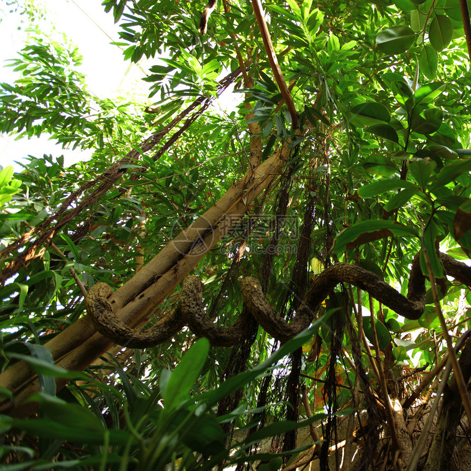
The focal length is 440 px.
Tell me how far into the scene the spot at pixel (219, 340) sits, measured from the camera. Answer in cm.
~108.6 cm
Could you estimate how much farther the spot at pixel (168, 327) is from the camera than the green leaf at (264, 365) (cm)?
~27.7 cm
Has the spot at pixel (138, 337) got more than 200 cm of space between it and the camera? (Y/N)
N
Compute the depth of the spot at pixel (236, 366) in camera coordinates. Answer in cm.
~112.8 cm
